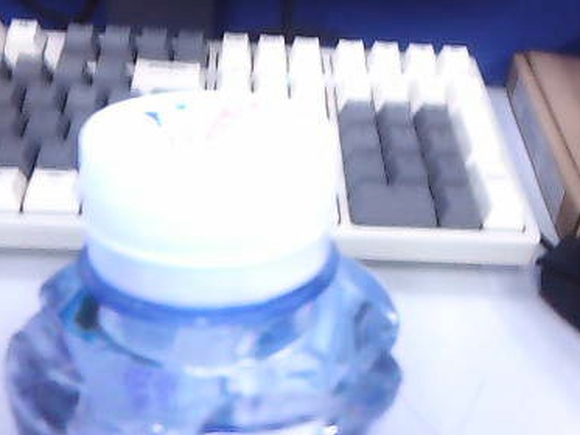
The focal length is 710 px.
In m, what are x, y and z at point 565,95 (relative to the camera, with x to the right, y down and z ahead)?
(0.165, -0.074, 0.425)

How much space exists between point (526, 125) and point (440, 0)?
3.75 inches

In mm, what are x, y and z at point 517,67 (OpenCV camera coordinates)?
(147, -97, 455)

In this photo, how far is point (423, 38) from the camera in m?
0.461

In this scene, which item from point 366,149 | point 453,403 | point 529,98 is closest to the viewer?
point 453,403

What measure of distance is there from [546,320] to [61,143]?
228mm

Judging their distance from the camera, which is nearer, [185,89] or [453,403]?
[453,403]

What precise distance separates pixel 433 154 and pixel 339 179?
0.154ft

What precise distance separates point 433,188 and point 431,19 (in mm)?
175

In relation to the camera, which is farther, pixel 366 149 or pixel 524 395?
pixel 366 149

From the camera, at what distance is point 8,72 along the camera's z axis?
0.349 m

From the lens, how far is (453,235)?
308mm

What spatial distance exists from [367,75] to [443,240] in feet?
0.360

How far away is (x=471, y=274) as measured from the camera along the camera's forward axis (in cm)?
33.5

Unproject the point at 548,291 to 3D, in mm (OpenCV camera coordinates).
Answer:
(114, 32, 319)

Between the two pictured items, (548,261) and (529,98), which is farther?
(529,98)

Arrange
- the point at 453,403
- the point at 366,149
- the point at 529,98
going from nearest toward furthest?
the point at 453,403 < the point at 366,149 < the point at 529,98

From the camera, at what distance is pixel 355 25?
45.5 centimetres

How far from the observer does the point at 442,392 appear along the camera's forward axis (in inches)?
11.05

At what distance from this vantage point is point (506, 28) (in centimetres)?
45.6

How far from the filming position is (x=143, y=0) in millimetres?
415

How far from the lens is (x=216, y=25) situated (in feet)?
1.473

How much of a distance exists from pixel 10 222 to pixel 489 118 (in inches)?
9.03
